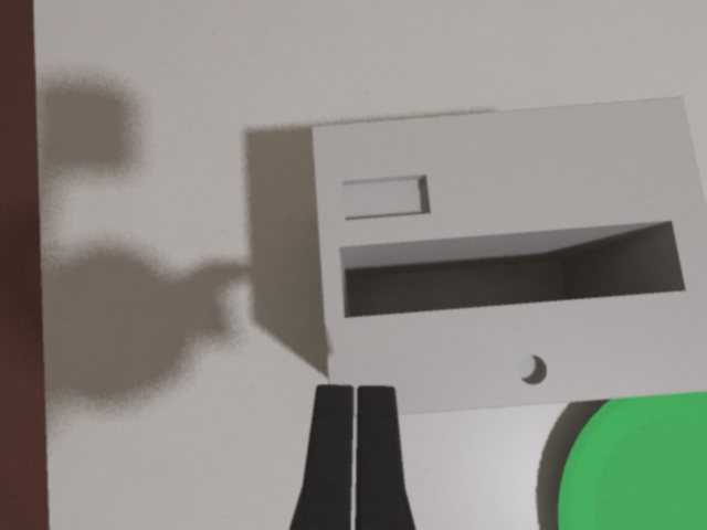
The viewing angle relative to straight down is 9 degrees.
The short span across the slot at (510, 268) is 1 inch.
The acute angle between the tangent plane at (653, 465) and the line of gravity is 90 degrees.
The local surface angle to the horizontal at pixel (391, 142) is 0 degrees.
